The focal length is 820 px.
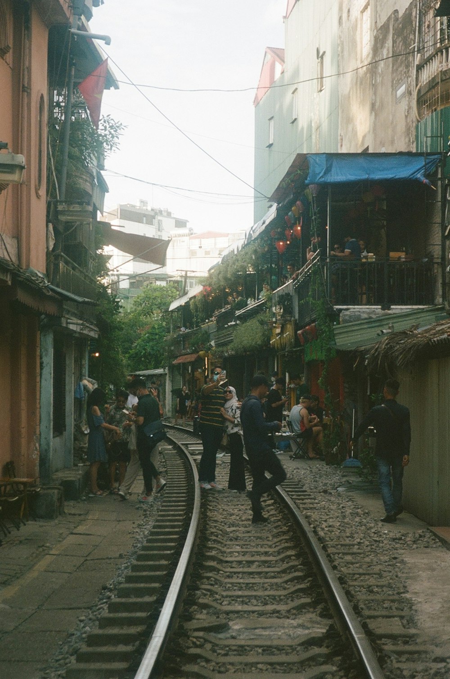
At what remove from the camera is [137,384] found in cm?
1366

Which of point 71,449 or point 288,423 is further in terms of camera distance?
point 288,423

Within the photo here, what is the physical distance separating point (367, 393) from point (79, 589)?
466 inches

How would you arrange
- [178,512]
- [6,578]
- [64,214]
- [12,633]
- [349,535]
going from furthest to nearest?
[64,214] > [178,512] > [349,535] > [6,578] > [12,633]

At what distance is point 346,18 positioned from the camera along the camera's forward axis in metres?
27.0

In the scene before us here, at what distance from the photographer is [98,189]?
30.7 meters

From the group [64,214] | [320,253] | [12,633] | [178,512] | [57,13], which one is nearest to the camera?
[12,633]

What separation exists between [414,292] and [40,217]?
30.7 feet

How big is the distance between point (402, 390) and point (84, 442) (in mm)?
8574

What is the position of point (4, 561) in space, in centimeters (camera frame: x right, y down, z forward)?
(-234, 236, 868)

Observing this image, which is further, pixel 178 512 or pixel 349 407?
pixel 349 407

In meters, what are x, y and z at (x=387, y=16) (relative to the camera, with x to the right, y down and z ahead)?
(4.46, -8.85, 22.41)

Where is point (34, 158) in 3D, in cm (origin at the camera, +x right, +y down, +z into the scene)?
(-319, -303, 1369)

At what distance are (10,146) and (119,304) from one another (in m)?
13.9

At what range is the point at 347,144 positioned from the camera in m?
26.8

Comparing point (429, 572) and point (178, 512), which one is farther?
point (178, 512)

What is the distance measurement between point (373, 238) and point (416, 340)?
11.8 metres

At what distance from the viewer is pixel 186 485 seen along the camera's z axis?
14977 mm

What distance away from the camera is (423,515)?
10.9 m

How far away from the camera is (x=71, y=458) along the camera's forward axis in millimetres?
16781

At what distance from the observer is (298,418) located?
62.2 ft

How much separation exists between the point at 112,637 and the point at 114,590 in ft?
5.86

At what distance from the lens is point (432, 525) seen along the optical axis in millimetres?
10406
